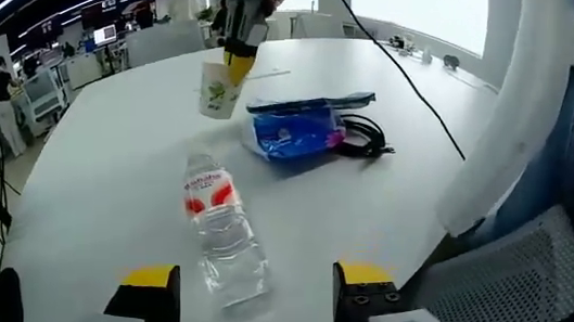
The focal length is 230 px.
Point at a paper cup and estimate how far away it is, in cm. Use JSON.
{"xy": [219, 94], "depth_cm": 32.1}
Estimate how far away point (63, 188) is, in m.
0.285
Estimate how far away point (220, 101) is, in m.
0.328
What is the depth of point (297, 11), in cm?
307.4
